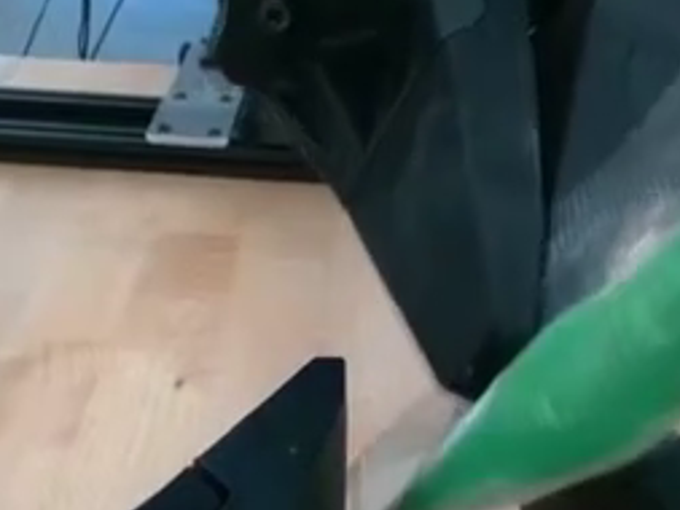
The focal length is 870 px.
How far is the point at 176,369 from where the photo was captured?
1.241 feet

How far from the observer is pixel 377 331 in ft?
1.34

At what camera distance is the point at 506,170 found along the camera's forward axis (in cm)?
8.5

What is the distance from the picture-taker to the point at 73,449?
33.5 centimetres

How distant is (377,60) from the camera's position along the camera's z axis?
120 millimetres

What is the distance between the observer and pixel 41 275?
1.416 feet

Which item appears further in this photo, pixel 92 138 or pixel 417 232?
pixel 92 138

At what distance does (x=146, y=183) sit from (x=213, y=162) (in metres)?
0.04

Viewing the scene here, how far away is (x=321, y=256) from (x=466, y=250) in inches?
14.89

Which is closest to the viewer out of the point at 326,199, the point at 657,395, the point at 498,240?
the point at 657,395

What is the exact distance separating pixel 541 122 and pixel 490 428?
0.04m

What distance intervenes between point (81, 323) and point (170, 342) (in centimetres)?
4.4

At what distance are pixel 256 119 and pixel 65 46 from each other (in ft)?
9.25

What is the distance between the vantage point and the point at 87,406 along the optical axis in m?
0.36

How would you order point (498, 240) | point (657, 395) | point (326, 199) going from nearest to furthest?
point (657, 395) → point (498, 240) → point (326, 199)

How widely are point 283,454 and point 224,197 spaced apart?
1.439 ft

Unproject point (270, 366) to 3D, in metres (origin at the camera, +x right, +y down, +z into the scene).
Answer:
(-0.031, 0.049, 0.384)

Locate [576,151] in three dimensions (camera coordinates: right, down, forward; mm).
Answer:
(24, -11, 89)

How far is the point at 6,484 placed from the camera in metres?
0.32

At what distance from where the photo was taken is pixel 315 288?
1.431 feet

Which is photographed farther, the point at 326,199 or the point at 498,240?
the point at 326,199

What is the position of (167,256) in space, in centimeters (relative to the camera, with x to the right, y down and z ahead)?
(-8.9, 0.0, 45.3)

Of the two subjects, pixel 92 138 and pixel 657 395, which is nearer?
pixel 657 395
